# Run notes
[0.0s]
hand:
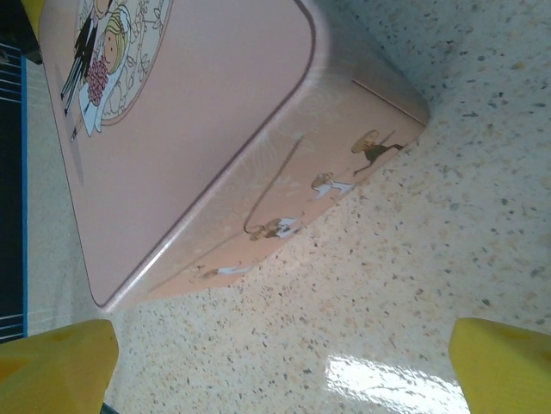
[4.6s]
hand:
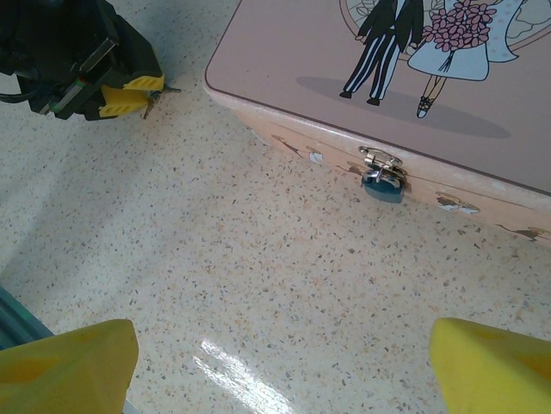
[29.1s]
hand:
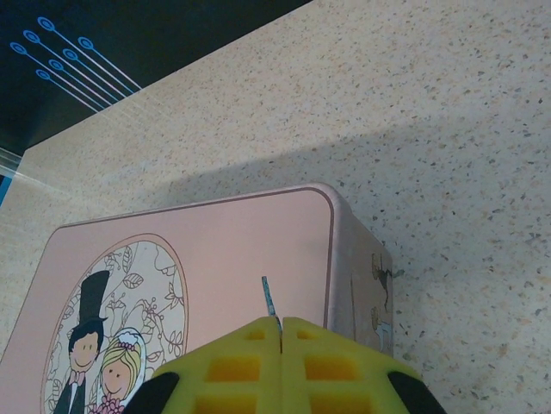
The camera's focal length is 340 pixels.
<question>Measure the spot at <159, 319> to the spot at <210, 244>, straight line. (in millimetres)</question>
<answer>approx 43mm</answer>
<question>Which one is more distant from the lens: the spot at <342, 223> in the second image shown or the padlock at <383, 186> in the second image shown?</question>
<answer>The spot at <342, 223> in the second image shown lies farther out.</answer>
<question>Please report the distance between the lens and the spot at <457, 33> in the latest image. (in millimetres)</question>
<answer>The camera is 234mm from the spot at <457, 33> in the latest image.</answer>
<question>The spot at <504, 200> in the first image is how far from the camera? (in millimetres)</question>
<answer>I'd say 129mm.</answer>
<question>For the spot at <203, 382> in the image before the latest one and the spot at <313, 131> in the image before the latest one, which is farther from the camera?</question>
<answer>The farther one is the spot at <203, 382> in the image before the latest one.</answer>
